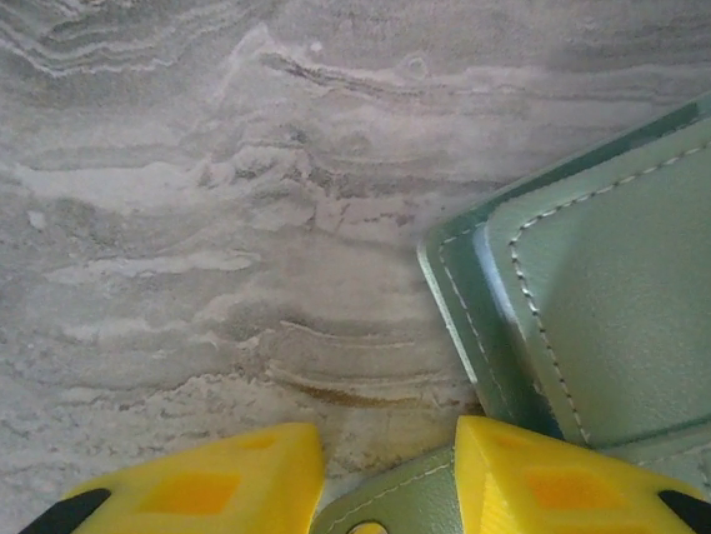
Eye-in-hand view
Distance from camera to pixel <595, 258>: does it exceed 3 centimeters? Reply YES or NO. YES
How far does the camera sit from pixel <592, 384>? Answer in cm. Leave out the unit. 7.2
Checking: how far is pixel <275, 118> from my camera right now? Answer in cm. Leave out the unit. 8.2
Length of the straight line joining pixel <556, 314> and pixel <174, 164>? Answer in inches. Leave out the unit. 2.5
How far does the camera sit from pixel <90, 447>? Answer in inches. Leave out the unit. 3.5
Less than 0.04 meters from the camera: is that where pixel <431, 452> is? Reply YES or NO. NO
